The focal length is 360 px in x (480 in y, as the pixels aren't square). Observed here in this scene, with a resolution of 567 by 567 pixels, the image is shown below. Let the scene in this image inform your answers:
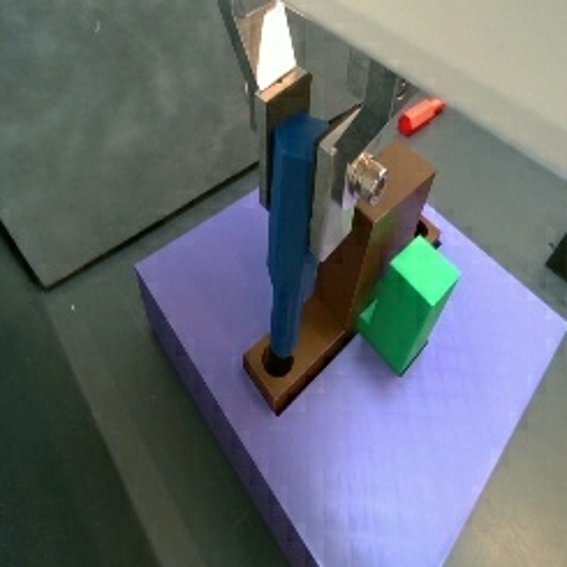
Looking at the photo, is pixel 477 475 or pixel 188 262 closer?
pixel 477 475

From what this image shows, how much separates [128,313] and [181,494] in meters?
0.126

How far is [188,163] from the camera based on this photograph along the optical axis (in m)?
0.369

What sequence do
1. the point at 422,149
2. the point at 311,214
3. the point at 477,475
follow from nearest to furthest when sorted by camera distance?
1. the point at 311,214
2. the point at 477,475
3. the point at 422,149

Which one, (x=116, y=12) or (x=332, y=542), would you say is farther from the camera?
(x=116, y=12)

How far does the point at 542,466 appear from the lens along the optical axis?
0.880 feet

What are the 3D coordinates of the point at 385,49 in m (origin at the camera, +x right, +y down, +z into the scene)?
(0.020, -0.034, 0.070)

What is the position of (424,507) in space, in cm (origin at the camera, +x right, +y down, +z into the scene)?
(7.6, 9.0, 19.3)

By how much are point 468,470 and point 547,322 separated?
124 millimetres

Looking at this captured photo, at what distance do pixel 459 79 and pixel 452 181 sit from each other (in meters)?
0.425

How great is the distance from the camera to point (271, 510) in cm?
20.7

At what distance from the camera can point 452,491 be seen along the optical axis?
0.199m

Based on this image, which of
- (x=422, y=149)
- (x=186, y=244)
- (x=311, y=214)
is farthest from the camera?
(x=422, y=149)

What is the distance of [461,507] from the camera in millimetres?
195

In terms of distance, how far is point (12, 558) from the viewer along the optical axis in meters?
0.119

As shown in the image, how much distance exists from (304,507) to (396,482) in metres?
0.053

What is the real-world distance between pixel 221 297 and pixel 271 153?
0.133 metres

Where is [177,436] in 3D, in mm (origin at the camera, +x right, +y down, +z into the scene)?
(-76, 81, 256)

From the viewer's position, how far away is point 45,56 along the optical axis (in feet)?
0.977

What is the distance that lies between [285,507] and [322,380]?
2.46 inches

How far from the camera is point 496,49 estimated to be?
0.186ft

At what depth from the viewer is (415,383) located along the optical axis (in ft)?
0.762
